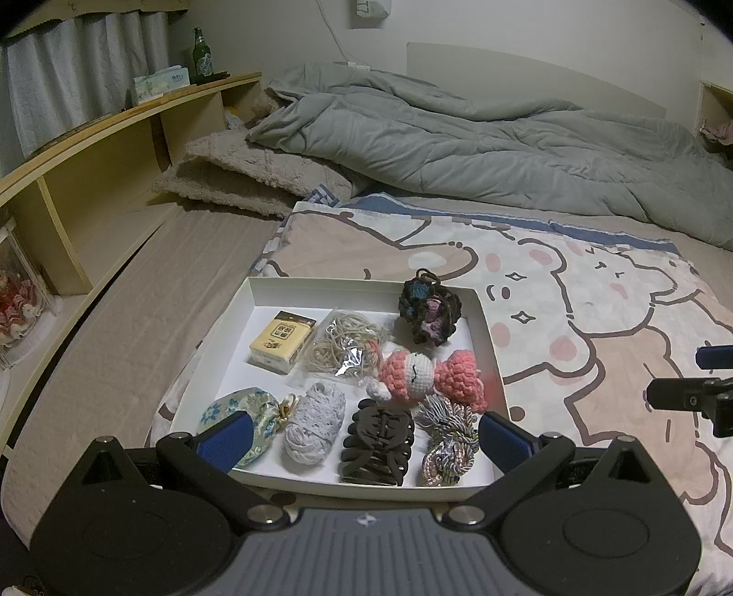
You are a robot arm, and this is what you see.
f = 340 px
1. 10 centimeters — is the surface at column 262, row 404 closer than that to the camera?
no
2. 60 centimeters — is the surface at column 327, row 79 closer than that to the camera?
no
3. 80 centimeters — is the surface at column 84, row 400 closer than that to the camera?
yes
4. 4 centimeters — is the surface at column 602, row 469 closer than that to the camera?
no
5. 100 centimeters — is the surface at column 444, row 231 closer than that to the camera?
yes
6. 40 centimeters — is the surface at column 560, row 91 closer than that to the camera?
no
